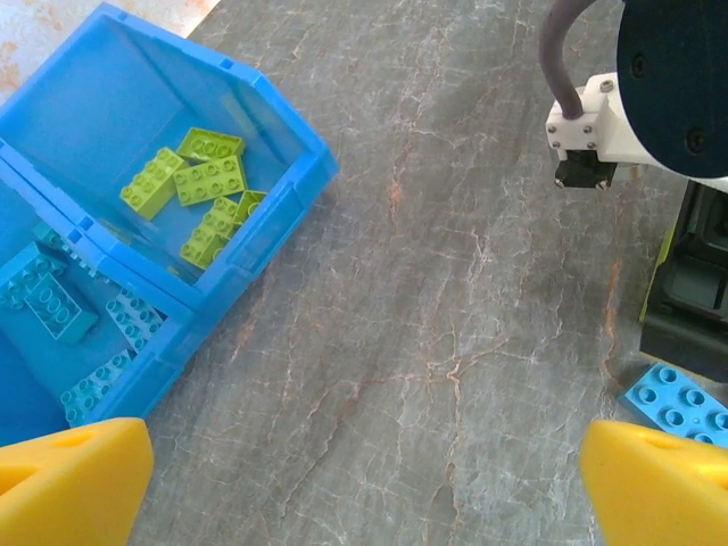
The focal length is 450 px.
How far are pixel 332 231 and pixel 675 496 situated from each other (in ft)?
1.032

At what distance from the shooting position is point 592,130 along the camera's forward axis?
197 mm

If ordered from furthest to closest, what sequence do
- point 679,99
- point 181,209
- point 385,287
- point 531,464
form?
point 181,209, point 385,287, point 531,464, point 679,99

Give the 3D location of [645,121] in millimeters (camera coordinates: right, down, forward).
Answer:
(79, -42, 122)

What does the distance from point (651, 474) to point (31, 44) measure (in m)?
0.575

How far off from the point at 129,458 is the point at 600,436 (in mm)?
92

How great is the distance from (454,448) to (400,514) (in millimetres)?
52

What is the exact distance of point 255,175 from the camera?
15.97 inches

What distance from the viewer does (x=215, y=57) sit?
12.28 inches

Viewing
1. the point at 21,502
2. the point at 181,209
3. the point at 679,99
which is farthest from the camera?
the point at 181,209

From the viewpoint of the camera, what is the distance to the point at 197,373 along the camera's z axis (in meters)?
0.351

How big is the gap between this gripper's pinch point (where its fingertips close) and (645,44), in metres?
0.122

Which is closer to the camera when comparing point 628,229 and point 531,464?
point 531,464

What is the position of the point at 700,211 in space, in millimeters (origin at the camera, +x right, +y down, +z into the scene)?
(137, -25, 178)

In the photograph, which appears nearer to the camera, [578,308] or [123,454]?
[123,454]

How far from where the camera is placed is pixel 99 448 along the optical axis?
7.7 centimetres

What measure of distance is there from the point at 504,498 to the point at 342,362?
0.134m

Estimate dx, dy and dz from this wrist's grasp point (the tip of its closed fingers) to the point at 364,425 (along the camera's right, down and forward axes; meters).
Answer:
(0.003, 0.068, 0.209)

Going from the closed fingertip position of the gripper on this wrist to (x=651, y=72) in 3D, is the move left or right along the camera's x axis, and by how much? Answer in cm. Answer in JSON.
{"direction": "right", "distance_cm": 7.6}

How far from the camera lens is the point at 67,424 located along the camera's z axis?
0.353m

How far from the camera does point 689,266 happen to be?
0.601 feet

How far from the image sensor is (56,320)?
38.2 centimetres

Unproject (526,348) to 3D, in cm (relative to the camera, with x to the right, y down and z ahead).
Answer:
(11.0, 4.9, 29.4)

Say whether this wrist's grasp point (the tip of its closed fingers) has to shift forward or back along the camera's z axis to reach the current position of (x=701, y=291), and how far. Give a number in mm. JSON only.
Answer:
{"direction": "forward", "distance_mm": 86}

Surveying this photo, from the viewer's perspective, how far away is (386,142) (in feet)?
1.264

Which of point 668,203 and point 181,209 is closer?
point 668,203

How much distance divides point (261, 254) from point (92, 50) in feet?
0.784
